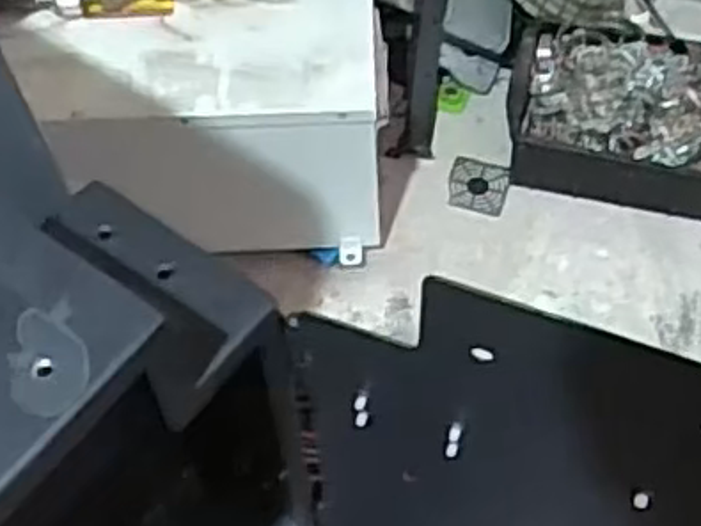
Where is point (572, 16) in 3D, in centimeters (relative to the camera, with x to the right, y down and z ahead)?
(21.8, -24.0, 102.8)

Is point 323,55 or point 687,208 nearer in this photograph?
point 323,55

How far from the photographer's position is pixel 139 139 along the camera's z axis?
2.764 ft

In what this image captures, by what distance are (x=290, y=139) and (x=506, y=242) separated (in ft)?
0.820

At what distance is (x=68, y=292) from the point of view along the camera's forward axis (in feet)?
0.931

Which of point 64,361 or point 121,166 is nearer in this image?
point 64,361

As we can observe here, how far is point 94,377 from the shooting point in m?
0.270

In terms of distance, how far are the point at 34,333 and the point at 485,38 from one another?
34.00 inches

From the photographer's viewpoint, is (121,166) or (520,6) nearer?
(121,166)

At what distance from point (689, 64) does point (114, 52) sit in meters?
0.525

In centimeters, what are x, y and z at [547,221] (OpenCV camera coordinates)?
(18.7, -3.9, 99.3)

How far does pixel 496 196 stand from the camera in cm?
100.4

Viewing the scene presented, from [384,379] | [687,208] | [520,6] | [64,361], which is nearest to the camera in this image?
[64,361]

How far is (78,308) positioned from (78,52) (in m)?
0.649

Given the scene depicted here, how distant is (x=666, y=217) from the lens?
0.977 metres

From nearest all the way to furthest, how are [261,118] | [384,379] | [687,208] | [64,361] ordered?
[64,361] → [384,379] → [261,118] → [687,208]

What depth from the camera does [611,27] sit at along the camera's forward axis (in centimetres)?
102.2

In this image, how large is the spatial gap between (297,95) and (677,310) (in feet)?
1.269

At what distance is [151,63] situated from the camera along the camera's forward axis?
870mm

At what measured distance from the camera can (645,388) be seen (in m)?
0.295

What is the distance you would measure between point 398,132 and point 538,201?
15.6 cm

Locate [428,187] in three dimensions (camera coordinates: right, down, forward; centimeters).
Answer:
(7.6, -7.3, 102.3)

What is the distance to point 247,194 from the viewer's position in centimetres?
89.4
